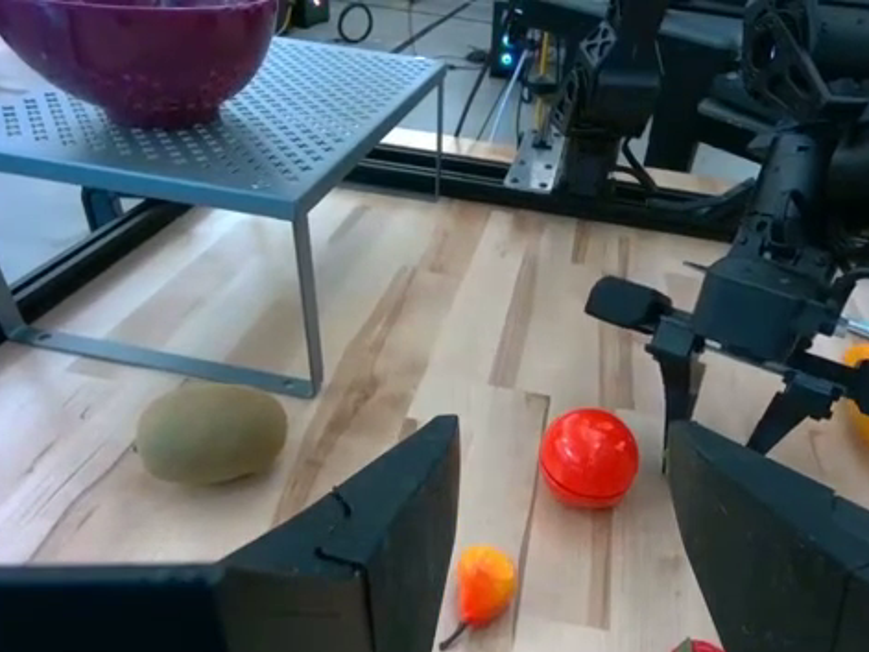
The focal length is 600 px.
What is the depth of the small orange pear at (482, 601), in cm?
27.2
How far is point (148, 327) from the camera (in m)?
0.416
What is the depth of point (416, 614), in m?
0.077
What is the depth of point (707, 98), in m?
0.805
